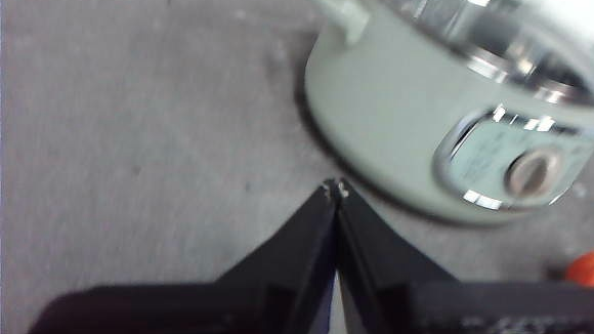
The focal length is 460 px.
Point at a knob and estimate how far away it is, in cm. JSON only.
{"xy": [534, 173], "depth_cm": 31.1}
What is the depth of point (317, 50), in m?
0.407
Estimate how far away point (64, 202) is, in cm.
27.5
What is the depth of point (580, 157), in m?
0.322
